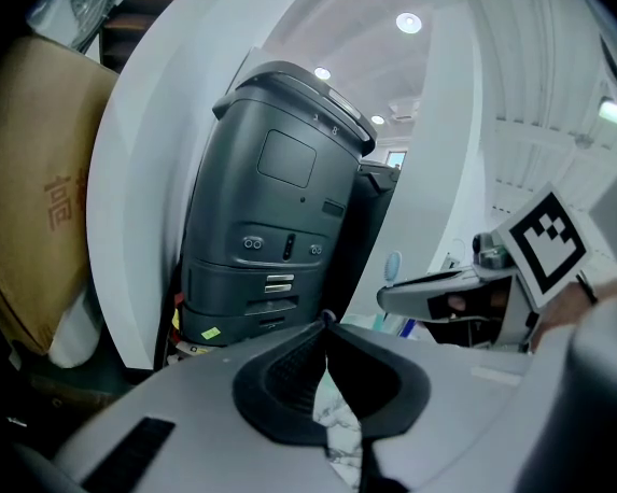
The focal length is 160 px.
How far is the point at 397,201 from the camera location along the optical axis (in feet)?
1.89

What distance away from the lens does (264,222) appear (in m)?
0.45

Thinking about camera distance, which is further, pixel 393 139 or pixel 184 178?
pixel 393 139

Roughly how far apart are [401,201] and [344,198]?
229 mm

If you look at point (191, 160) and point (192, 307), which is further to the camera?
point (191, 160)

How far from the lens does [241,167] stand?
1.221 feet

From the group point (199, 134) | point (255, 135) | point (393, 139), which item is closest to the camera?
point (255, 135)

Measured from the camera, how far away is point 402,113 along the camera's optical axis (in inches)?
154.92

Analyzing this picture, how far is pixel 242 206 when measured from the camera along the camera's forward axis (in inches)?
15.95

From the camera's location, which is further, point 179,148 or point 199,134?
point 199,134

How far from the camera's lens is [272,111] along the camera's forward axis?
34.5cm

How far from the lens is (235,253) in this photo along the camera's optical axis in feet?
1.44

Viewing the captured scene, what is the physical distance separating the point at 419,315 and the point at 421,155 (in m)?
0.65

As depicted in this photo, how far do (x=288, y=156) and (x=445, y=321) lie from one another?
0.47 metres

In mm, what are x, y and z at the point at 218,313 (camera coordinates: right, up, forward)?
(-291, -215, 470)

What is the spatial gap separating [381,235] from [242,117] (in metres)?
0.62

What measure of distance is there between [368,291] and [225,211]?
23.69 inches

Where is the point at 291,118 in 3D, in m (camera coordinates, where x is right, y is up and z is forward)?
(-0.051, 0.344, 0.372)

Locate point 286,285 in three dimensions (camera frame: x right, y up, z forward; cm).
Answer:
(-7.7, -14.0, 57.2)

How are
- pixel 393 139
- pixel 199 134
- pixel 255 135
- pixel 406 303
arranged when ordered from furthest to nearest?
pixel 393 139 > pixel 199 134 > pixel 255 135 > pixel 406 303

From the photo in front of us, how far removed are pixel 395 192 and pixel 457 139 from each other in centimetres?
31.0

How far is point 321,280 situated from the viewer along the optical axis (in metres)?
0.69

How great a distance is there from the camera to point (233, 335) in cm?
51.6
